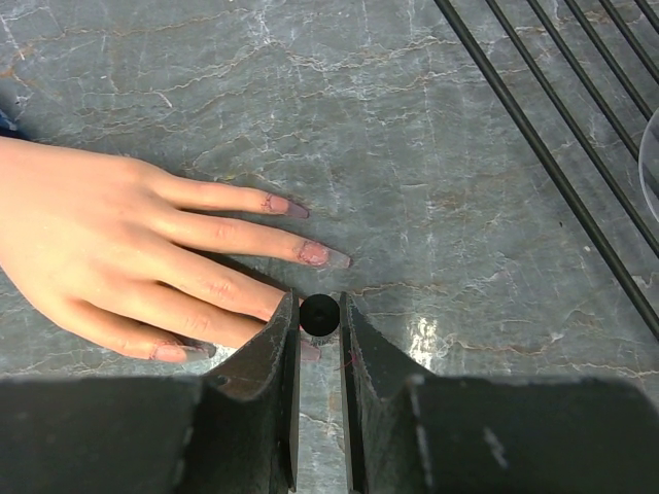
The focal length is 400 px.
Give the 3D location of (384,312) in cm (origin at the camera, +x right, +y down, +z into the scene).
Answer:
(2.7, 3.1, 19.1)

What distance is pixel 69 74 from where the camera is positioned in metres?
0.224

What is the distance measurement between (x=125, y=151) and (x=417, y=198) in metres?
0.156

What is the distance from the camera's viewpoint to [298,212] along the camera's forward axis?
199 mm

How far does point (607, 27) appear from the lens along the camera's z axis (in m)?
0.192

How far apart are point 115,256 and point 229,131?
8.5cm

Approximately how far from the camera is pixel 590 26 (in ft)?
0.575

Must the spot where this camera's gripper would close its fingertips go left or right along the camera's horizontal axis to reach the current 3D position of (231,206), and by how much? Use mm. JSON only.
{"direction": "left", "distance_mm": 43}

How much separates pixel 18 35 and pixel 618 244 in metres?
0.337

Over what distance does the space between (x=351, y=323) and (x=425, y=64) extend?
5.92 inches

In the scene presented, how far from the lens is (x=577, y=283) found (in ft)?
0.599

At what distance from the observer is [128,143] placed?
215mm

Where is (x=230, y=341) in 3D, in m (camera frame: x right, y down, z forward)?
(-0.044, 0.042, 0.180)

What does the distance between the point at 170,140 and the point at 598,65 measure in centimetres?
21.6

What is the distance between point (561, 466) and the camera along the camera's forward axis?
30 mm

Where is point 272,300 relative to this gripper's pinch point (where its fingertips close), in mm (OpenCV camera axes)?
(-22, 2, 29)

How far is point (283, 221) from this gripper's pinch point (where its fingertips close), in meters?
0.064

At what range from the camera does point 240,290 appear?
0.575ft

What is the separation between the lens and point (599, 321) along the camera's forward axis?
0.590 feet

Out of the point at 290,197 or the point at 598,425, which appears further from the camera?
the point at 290,197

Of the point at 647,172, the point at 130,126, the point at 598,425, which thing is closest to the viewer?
the point at 598,425

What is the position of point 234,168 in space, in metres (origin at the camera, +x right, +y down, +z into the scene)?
(-0.048, -0.041, 0.207)

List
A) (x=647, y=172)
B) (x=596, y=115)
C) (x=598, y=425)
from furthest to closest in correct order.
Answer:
(x=596, y=115)
(x=647, y=172)
(x=598, y=425)

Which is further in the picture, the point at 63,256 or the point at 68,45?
the point at 68,45

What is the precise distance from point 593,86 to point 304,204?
0.138m

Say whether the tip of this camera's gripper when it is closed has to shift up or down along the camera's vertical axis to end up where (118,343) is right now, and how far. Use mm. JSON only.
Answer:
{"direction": "down", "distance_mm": 24}

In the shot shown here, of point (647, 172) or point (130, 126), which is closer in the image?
point (647, 172)
